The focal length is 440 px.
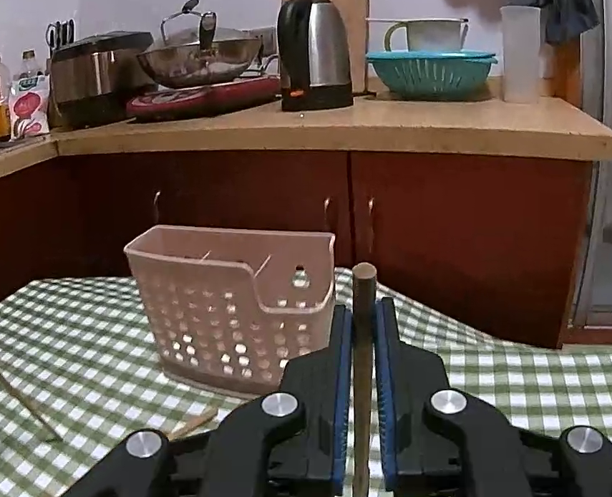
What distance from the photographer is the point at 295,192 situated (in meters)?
0.722

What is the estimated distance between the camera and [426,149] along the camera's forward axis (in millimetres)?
590

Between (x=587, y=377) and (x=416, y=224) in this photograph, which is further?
(x=416, y=224)

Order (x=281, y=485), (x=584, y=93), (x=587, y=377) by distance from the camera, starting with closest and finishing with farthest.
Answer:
(x=281, y=485)
(x=587, y=377)
(x=584, y=93)

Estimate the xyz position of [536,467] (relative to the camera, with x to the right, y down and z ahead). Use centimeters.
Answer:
(3.7, 3.8, 6.0)

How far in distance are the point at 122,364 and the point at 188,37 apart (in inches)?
28.69

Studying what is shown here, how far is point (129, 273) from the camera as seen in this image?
0.974 metres

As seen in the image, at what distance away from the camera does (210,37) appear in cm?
76.0

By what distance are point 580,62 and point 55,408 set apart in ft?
4.056

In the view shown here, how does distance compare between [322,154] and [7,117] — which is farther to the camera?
[7,117]

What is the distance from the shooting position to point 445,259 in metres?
0.671

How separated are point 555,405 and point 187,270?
337 millimetres

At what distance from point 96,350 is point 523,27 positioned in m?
0.932

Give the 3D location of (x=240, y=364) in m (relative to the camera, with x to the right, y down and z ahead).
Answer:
(-0.060, 0.104, 0.380)

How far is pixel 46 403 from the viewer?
0.386m

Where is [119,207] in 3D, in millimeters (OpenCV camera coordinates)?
(-411, -82, 901)

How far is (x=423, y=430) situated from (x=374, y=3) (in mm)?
1195

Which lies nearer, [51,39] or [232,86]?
[232,86]

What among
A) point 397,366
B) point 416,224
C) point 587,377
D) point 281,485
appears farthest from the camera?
point 416,224

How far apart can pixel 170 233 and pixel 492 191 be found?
448 millimetres

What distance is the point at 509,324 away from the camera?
67.5 centimetres

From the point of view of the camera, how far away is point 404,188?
0.648m

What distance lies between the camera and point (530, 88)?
78.3 centimetres
